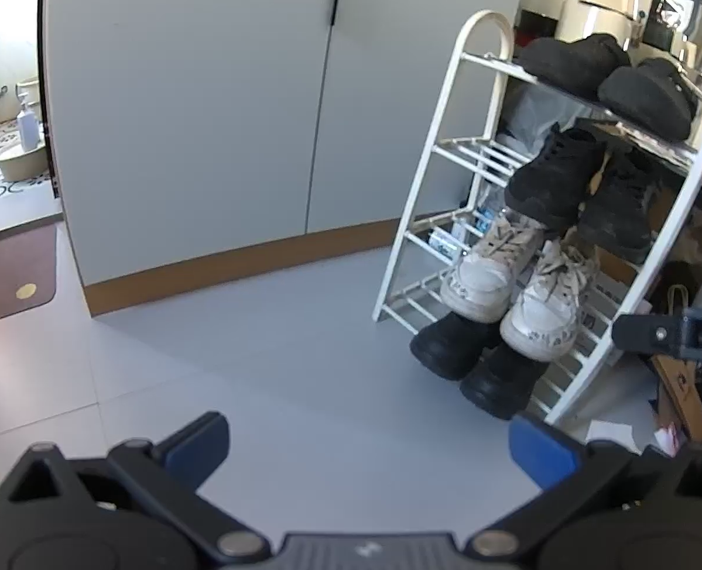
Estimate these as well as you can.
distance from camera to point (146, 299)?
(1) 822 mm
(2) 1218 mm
1
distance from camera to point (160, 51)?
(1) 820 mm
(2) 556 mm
2
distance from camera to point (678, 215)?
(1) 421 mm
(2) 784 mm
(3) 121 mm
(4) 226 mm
1
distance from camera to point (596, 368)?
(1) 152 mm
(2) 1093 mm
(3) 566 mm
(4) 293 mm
3
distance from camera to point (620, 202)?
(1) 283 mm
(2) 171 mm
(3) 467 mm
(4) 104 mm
3
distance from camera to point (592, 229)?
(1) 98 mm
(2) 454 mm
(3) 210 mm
2
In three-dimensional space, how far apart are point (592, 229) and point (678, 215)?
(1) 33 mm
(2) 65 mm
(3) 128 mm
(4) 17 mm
3
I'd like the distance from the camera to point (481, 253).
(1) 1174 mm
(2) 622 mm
2
